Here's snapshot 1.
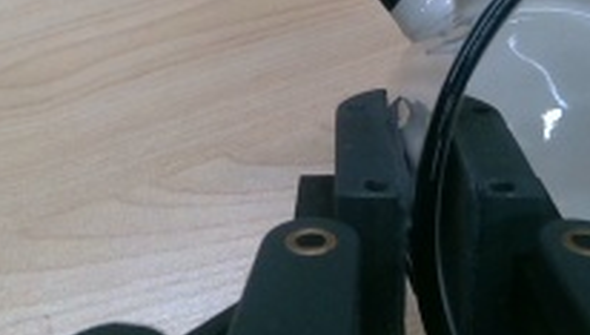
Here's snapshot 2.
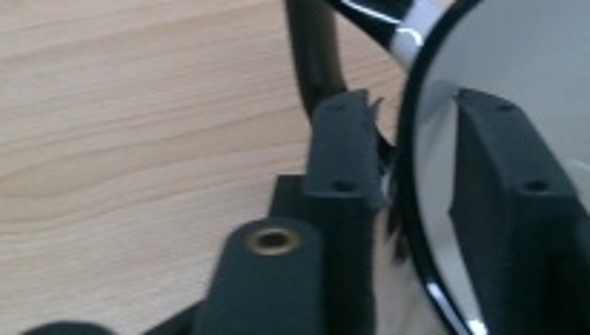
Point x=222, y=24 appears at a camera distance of 21.3 centimeters.
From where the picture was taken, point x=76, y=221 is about 18.3 centimeters away.
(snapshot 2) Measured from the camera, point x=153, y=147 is 19.3 centimeters away.
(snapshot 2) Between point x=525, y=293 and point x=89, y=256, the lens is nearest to point x=525, y=293.
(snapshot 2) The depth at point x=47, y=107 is 20.1 centimeters.
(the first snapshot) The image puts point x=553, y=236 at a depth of 7.2 centimeters.
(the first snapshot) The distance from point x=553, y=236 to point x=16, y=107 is 18.4 centimeters.
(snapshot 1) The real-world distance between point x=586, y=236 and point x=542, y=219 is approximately 0.6 centimeters.
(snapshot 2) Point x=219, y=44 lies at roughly 20.9 centimeters from the camera.
